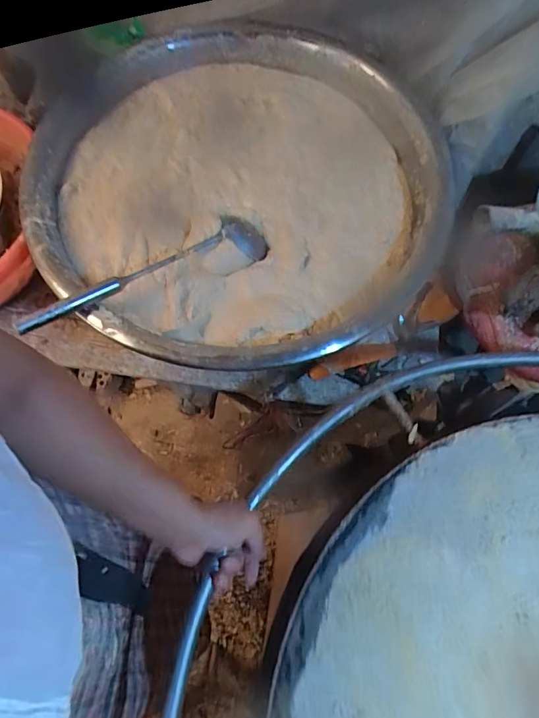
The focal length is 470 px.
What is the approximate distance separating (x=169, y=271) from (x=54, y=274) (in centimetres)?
15.0

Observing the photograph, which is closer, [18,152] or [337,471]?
[18,152]

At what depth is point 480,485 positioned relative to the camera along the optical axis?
0.487m

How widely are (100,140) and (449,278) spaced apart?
0.596m

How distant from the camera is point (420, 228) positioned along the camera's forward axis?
687 millimetres

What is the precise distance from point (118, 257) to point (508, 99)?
624 mm

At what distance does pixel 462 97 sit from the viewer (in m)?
0.747

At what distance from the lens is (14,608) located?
0.228m

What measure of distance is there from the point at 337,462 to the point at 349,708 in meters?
0.796

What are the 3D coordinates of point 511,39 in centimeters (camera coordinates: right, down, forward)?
(36.8, -48.5, 71.6)

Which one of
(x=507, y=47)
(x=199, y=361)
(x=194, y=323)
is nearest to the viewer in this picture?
(x=199, y=361)

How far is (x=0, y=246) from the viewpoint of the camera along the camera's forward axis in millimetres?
732

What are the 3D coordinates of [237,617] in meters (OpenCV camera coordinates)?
(-0.081, 0.654, 1.192)

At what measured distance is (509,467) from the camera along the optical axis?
495 mm

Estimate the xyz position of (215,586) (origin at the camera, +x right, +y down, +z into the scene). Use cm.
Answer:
(-5.4, 22.7, 47.1)

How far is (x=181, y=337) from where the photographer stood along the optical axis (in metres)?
0.607

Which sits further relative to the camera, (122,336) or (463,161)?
(463,161)

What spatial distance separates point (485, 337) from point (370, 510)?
15.29 inches

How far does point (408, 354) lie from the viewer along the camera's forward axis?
29.02 inches

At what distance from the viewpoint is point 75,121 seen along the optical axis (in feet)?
2.594

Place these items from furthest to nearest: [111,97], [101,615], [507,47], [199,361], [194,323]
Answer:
[111,97] > [507,47] > [194,323] > [199,361] > [101,615]

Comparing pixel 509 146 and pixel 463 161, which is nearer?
pixel 463 161

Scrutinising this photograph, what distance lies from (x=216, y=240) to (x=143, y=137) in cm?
27.0
